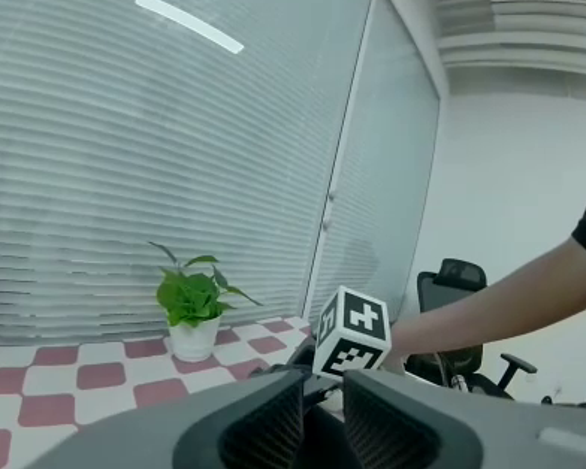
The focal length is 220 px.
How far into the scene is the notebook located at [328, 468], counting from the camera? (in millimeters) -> About 188 millimeters.
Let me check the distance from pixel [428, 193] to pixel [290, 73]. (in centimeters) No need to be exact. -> About 140 centimeters.
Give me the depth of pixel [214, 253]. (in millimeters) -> About 562 millimeters.
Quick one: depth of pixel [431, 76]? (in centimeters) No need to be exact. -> About 133 centimeters.
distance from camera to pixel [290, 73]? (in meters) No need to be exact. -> About 0.62 meters.
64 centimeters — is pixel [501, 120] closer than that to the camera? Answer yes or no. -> No.
